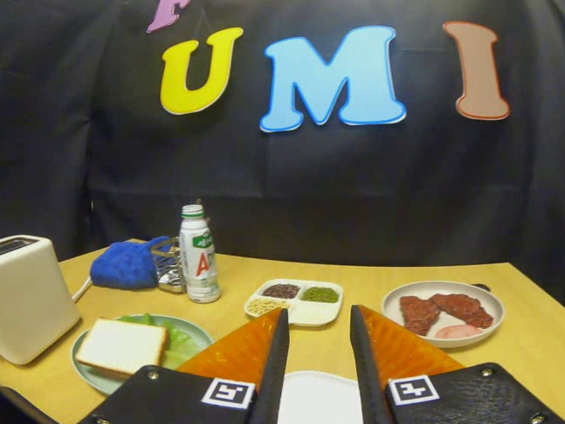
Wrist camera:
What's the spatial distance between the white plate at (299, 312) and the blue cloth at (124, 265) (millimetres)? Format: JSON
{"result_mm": 384}
